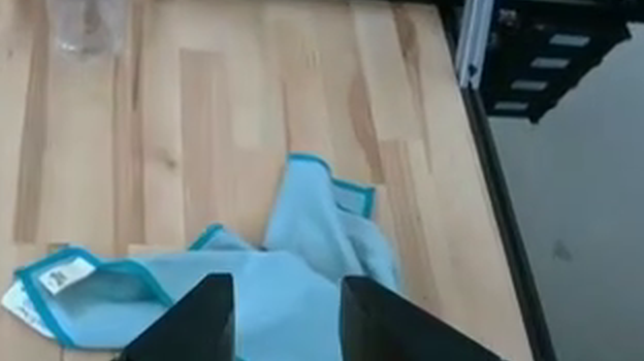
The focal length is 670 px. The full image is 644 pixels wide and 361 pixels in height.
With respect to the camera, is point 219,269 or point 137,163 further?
point 137,163

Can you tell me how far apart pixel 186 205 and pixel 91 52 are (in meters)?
0.19

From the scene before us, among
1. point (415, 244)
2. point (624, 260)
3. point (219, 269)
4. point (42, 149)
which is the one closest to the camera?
point (219, 269)

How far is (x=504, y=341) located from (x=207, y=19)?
16.60 inches

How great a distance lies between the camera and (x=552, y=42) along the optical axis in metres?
0.82

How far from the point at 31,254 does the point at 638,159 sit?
5.640 feet

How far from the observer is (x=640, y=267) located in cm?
167.2

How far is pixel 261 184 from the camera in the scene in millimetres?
600

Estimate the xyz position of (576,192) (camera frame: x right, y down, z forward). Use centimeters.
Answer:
(61.6, 3.1, 173.8)

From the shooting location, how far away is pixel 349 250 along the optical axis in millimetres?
532

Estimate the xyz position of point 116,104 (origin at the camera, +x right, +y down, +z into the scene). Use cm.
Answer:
(-19.1, -7.1, 60.1)

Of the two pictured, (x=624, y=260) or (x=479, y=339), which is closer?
(x=479, y=339)

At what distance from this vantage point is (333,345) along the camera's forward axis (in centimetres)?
48.2

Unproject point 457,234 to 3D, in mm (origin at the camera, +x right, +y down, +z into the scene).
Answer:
(121, 50, 639)

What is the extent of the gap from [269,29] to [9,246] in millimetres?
353

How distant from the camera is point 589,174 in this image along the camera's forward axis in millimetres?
1786

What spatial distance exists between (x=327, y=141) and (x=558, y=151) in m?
1.29

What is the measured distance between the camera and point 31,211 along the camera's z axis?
20.46 inches

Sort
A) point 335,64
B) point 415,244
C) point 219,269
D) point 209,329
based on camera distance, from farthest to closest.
1. point 335,64
2. point 415,244
3. point 219,269
4. point 209,329

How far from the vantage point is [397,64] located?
0.73 m

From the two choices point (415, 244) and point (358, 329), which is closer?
point (358, 329)

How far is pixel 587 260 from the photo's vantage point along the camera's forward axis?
163.3 cm

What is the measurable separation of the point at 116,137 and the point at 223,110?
4.21 inches
